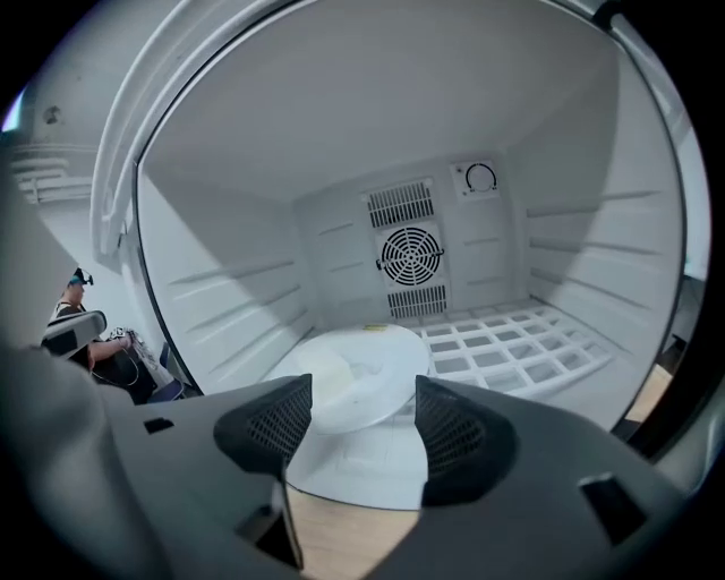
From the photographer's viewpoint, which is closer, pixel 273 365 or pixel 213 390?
pixel 213 390

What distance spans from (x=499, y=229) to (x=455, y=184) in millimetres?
87

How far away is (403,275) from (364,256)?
65 mm

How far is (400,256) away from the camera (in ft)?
0.764

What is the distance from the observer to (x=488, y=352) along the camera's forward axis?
13.1 cm

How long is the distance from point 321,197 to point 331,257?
0.310 ft

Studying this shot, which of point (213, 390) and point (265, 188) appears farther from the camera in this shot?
point (265, 188)

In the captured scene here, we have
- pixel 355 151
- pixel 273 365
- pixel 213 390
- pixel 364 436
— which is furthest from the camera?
pixel 364 436

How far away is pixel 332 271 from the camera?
267 millimetres

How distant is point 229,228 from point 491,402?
0.800 feet

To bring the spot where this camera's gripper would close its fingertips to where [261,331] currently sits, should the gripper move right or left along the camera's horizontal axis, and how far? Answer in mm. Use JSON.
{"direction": "left", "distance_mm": 110}

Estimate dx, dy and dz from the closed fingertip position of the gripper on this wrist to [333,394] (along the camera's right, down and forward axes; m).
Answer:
(-0.017, 0.033, 0.025)

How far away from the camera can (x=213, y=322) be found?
12.6 centimetres

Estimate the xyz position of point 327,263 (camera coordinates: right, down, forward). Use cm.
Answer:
(-5.3, -4.7, 26.4)

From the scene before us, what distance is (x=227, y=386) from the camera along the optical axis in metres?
0.124

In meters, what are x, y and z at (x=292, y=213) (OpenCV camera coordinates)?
(-0.112, -0.130, 0.252)

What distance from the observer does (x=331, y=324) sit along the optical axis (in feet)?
0.972

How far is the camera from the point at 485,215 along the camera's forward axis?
0.194 m

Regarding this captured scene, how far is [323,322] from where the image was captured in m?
0.296

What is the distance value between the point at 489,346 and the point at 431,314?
0.388ft

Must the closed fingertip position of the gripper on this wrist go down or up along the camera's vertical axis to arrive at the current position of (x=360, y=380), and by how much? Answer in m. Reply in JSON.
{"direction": "down", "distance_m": 0.023}

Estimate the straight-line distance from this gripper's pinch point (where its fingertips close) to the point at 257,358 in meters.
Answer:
0.126

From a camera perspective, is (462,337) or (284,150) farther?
(462,337)

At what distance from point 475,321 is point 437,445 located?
0.555ft

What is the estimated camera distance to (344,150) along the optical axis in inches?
6.08

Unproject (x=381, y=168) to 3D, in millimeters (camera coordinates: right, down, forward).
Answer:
(27, -173, 204)

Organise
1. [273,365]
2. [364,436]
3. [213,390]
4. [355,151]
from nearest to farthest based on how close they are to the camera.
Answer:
[213,390], [355,151], [273,365], [364,436]
